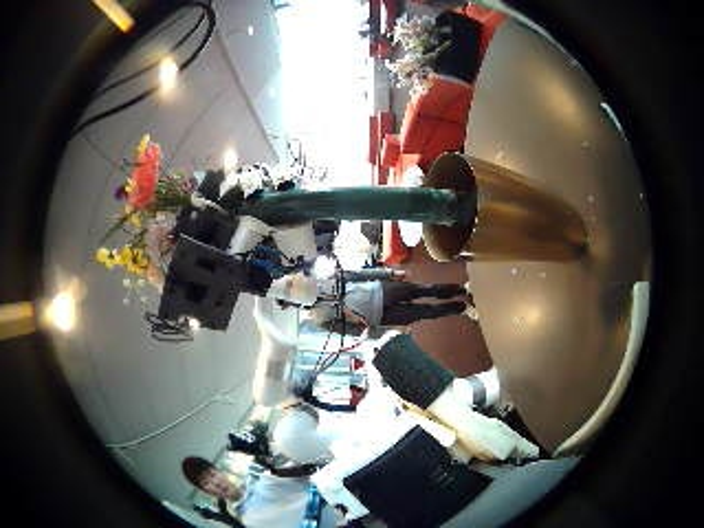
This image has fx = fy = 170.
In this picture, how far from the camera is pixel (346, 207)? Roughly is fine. 0.13 meters.
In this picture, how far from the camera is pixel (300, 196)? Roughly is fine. 0.13 meters.
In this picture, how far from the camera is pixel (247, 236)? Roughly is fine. 0.14 meters.
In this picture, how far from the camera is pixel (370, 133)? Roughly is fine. 3.78 meters.
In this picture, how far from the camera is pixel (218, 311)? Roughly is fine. 0.12 meters.
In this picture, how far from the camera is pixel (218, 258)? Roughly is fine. 0.11 meters.
